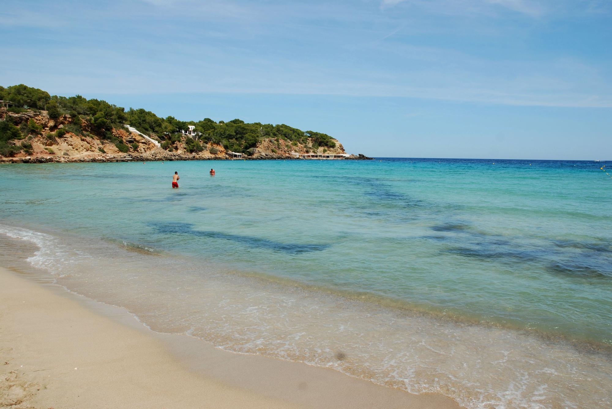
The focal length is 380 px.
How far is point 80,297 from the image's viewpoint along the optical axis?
5488mm

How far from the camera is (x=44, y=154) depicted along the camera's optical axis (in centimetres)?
5753

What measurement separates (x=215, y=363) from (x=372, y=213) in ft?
37.8

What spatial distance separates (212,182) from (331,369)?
93.9 ft

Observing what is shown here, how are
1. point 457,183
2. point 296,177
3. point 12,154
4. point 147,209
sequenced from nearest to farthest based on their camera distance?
point 147,209
point 457,183
point 296,177
point 12,154

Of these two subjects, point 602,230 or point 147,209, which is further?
point 147,209

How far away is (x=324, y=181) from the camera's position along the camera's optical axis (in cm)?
3475

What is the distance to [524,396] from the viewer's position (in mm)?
3340

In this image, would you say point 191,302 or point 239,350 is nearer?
point 239,350

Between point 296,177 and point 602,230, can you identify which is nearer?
point 602,230

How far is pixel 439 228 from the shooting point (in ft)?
37.9

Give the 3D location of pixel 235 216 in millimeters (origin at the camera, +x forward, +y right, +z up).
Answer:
(13609, -2501, -425)

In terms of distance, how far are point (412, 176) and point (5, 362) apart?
44459 millimetres

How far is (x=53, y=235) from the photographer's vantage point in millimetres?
9969

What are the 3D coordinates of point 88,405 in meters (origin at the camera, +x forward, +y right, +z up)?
(2.98, -1.70, -1.57)

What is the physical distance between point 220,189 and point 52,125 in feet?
171

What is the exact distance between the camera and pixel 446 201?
1886cm

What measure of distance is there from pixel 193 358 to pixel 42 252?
6178 mm

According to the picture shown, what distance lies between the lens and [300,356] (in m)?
3.95

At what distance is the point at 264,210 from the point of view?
15109mm

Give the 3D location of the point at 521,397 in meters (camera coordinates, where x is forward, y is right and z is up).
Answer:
(3.33, 1.87, -1.68)

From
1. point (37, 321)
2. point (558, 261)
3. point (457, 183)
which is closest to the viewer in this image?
point (37, 321)

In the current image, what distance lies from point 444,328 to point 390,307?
836 millimetres
